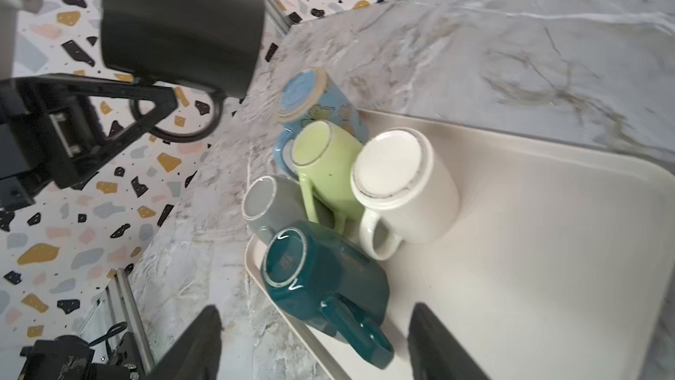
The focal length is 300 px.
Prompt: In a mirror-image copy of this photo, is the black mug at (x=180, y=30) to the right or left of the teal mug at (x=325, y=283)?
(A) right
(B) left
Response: A

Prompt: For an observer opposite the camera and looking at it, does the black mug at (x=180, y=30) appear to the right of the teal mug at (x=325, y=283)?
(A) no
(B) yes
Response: B

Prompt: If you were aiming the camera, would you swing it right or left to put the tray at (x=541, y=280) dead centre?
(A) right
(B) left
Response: A

